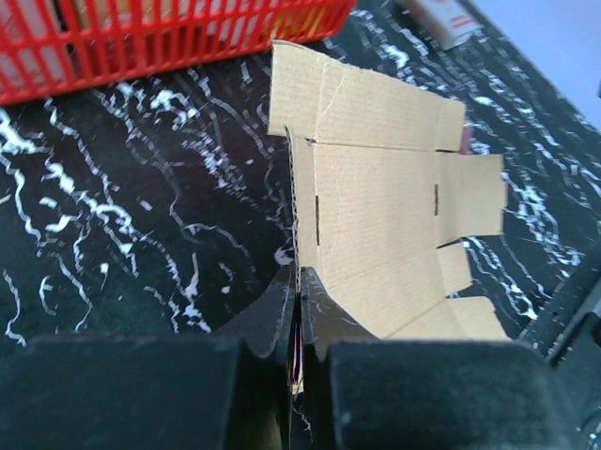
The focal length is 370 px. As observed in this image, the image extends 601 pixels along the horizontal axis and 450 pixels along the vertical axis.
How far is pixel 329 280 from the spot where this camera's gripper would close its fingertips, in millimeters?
90

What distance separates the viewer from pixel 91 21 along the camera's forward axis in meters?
0.260

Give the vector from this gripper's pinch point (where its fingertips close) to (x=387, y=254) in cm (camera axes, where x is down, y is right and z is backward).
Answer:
(0.1, 6.9, -13.9)

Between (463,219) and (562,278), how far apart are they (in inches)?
5.64

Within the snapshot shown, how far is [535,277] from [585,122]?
1.117 feet

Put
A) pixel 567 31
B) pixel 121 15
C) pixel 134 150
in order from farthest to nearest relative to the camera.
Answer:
pixel 567 31 > pixel 134 150 > pixel 121 15

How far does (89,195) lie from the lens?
28.7 centimetres

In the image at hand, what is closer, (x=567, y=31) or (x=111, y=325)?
(x=111, y=325)

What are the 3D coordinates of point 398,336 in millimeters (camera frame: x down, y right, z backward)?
(85, 77, -289)

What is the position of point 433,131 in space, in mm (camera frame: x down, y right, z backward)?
(-87, 119, -329)

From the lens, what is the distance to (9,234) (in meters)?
0.258

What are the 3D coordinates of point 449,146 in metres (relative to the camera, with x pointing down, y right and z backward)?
(-0.081, 0.145, -0.359)

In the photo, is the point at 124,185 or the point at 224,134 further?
the point at 224,134

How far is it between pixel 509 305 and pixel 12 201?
450 mm

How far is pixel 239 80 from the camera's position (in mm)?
386

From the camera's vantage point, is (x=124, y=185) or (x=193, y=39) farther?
(x=193, y=39)

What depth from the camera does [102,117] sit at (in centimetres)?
31.9

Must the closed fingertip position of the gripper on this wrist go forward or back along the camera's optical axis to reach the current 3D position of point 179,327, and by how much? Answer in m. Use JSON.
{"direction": "forward", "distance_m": 0.118}

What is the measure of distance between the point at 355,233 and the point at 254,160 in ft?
0.462

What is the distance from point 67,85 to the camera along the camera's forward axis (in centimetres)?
30.1

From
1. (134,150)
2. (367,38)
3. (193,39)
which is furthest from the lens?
(367,38)

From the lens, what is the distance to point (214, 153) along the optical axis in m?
0.339

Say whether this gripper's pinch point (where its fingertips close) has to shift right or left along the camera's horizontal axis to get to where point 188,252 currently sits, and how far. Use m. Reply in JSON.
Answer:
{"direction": "left", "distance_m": 0.089}

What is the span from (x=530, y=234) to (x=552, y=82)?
0.333m

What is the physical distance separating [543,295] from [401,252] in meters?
0.207

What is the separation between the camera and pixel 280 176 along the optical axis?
1.150 feet

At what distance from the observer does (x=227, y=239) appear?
308 millimetres
